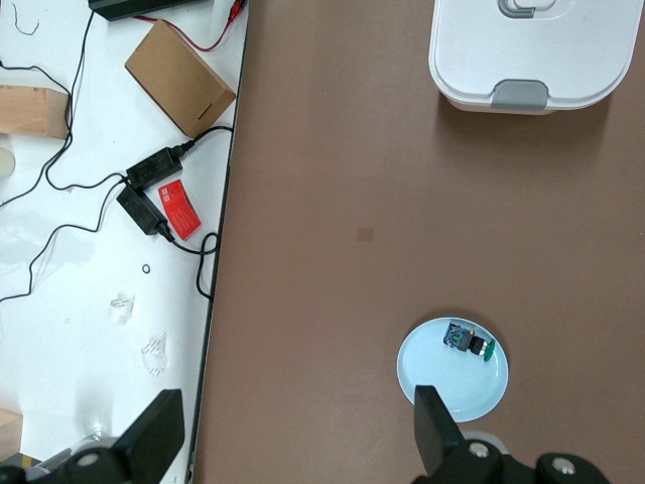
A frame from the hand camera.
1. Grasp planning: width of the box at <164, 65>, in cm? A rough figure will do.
12 cm
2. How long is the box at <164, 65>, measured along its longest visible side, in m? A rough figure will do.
0.19 m
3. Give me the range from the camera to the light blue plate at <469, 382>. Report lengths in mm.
675 mm
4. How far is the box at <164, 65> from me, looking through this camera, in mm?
712 mm
